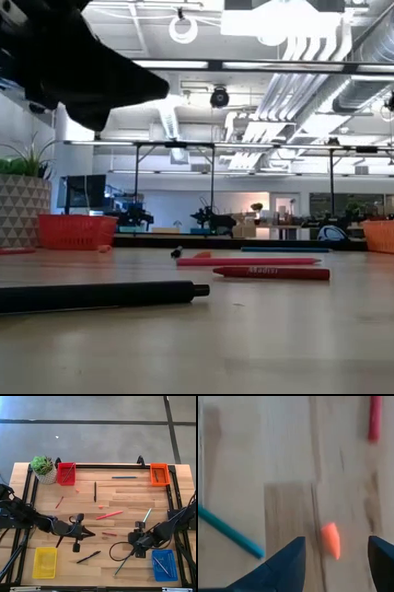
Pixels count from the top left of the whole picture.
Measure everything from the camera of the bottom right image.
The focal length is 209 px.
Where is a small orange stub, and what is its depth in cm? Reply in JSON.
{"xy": [330, 540], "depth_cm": 15.3}
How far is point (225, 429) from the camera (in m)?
0.157
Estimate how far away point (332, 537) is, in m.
0.153
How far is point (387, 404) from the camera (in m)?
0.166
